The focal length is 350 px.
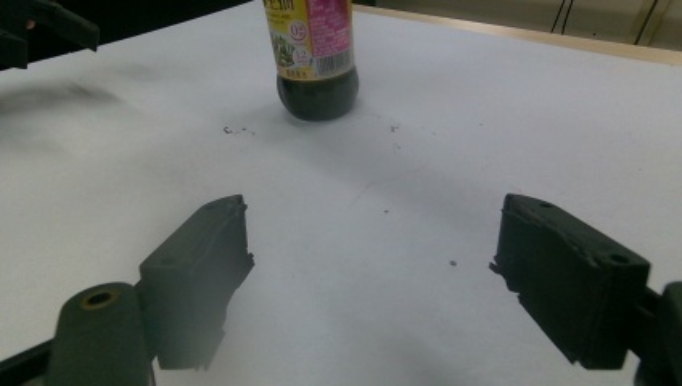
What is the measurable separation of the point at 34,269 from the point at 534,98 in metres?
0.36

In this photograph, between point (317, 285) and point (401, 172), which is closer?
point (317, 285)

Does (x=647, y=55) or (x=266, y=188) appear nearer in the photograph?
(x=266, y=188)

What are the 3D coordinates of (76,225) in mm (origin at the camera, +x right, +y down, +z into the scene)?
(-160, 20, 210)

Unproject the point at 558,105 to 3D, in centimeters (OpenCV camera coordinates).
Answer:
(17.3, -6.9, 27.6)

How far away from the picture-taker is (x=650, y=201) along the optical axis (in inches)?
7.49

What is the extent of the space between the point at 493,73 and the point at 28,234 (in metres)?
0.38

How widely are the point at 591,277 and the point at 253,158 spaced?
0.22m

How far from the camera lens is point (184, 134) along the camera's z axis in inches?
11.19

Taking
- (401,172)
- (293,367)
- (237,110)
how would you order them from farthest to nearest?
(237,110) → (401,172) → (293,367)

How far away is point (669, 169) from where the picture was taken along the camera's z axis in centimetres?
20.8

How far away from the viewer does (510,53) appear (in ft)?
1.19

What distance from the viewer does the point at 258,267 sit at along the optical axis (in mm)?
176

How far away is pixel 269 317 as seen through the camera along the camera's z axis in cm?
15.5

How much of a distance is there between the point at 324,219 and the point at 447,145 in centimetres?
10.8

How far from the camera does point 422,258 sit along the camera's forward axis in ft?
0.57

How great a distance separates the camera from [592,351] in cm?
6.9
